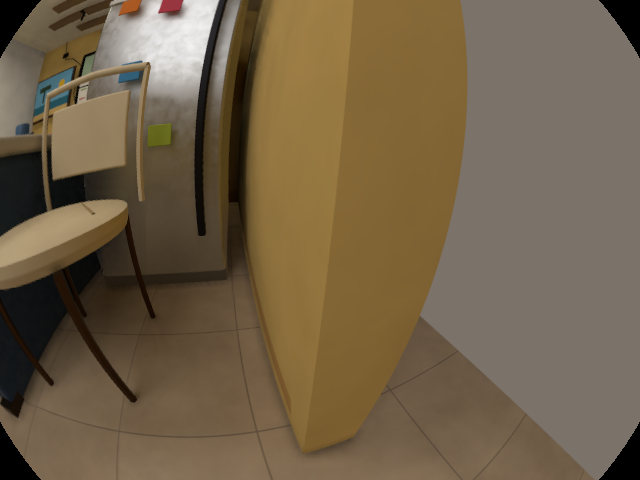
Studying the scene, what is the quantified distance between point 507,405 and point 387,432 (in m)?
0.51

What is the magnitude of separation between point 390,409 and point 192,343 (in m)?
0.75

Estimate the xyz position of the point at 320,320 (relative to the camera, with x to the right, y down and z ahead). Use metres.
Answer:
(0.000, 0.077, 0.202)

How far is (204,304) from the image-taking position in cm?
93.5

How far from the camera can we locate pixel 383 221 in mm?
184

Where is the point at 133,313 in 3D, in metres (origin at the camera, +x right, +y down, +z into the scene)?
(-0.887, 0.350, 0.752)

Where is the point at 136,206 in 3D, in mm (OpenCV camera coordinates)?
(-900, -164, 819)

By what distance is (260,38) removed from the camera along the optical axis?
0.79 metres

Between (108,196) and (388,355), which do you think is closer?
(388,355)

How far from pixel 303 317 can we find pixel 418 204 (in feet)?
0.59

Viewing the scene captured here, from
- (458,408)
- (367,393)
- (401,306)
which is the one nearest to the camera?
(401,306)

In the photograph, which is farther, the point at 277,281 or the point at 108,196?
the point at 108,196

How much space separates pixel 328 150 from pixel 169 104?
41.05 inches

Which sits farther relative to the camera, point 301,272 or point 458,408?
point 458,408

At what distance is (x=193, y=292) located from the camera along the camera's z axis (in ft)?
3.29

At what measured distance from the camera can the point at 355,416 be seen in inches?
14.19

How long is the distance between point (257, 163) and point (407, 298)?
1.806ft

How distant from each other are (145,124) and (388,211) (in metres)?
1.13

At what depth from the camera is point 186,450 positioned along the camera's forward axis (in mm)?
323

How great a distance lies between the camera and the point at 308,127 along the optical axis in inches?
7.95

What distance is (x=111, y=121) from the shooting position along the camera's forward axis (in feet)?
1.56

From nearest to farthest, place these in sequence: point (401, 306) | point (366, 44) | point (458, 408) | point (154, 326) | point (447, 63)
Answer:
point (366, 44) → point (447, 63) → point (401, 306) → point (458, 408) → point (154, 326)

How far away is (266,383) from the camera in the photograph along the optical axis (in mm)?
611
